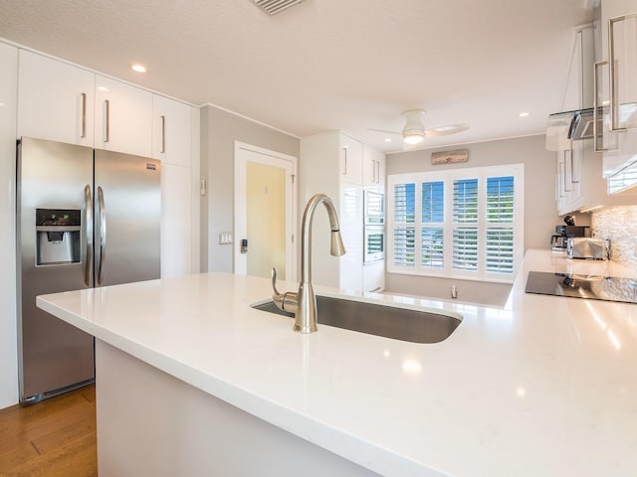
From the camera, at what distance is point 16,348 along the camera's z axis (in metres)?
2.17

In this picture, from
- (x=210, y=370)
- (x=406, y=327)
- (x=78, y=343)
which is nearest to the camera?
(x=210, y=370)

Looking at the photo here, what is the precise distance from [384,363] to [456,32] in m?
2.13

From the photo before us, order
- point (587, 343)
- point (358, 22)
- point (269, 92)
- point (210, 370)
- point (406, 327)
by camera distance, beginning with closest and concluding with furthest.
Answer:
point (210, 370)
point (587, 343)
point (406, 327)
point (358, 22)
point (269, 92)

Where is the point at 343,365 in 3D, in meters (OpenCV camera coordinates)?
(0.06, 0.28, 0.72)

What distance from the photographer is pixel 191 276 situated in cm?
194

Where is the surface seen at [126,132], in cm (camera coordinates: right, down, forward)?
(-159, -88, 268)

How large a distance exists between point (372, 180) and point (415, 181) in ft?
2.36

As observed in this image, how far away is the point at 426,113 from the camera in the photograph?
344cm

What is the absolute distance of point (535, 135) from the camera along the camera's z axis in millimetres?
4145

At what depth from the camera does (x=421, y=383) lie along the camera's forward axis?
0.64m

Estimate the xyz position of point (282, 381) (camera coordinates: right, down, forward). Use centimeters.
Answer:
(-7, 29, 66)

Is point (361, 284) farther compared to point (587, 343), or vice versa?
point (361, 284)

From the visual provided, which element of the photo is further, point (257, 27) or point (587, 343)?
point (257, 27)

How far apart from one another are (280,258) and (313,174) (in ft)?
3.92

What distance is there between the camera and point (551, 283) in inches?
68.4

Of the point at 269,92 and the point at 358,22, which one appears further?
the point at 269,92

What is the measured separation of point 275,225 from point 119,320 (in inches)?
116

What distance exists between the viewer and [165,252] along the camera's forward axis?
9.66 feet

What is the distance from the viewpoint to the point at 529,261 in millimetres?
2865

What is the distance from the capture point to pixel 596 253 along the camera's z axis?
2.87 meters

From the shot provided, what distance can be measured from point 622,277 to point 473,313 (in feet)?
4.72

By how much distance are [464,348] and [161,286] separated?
4.67 feet
